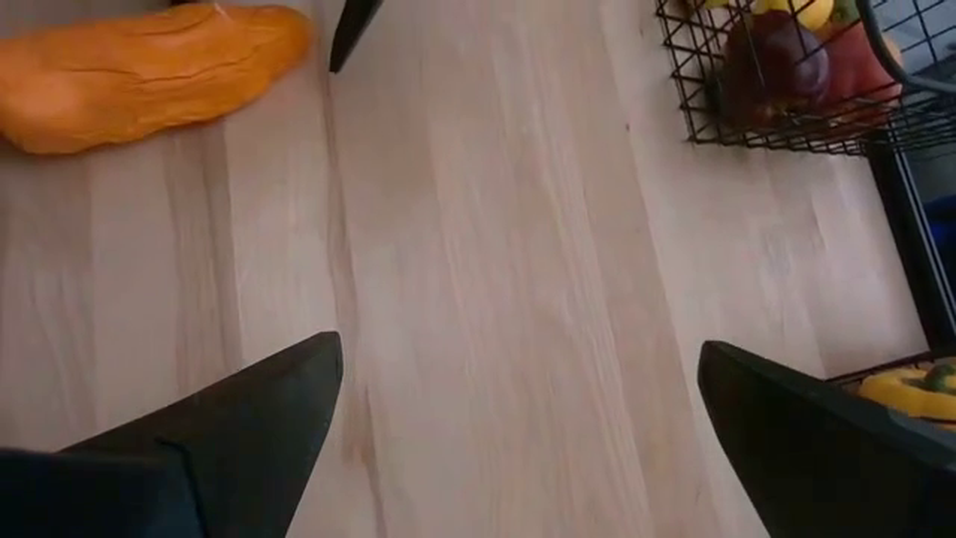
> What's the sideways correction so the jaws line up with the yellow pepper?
right: 27.0 cm
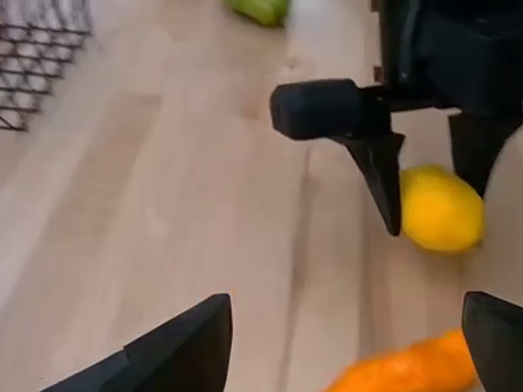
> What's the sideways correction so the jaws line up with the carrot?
right: 4.8 cm
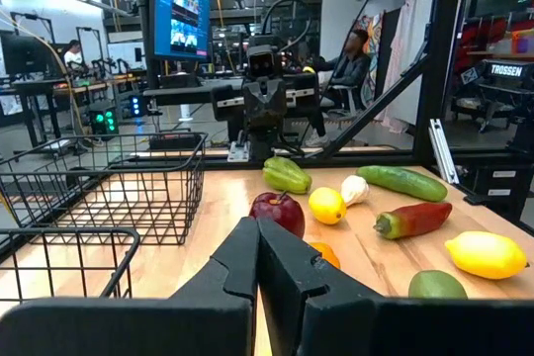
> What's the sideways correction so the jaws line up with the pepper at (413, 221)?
right: 24.3 cm
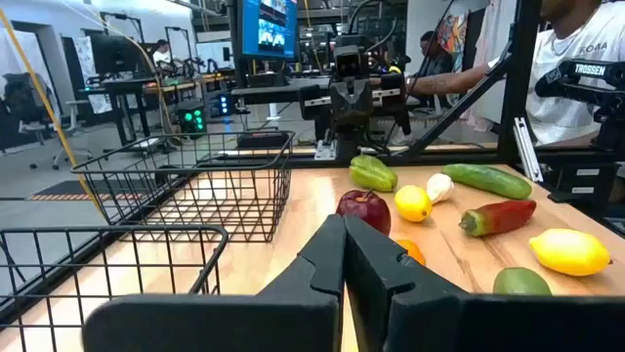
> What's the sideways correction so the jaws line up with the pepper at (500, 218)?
right: 24.7 cm
